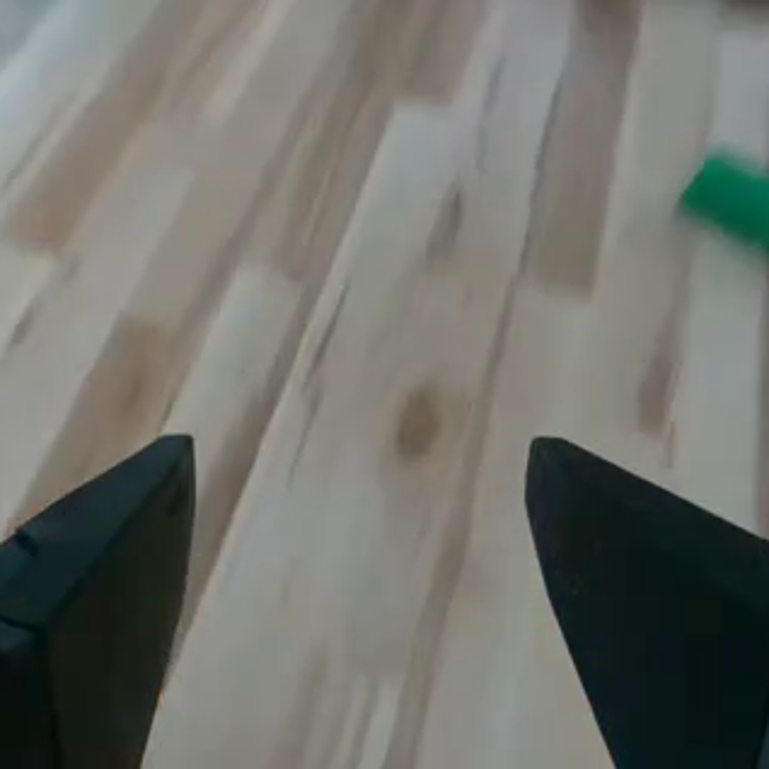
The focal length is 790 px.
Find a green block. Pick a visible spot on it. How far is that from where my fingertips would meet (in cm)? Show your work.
Where the fingertips would meet: pixel (375, 477), depth ≈ 11.0 cm
Green block: pixel (736, 197), depth ≈ 41.6 cm
Forward = object depth - fingertip depth = 41.6 - 11.0 = 30.6 cm
Right of the fingertips ≈ 22.1 cm
Down from the fingertips ≈ -9.6 cm
Total distance = sqrt(forward^2 + right^2 + down^2) = sqrt(30.6^2 + 22.1^2 + (-9.6)^2) = 38.9 cm
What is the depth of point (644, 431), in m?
0.37
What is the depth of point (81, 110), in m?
0.45
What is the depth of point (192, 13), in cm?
49.1
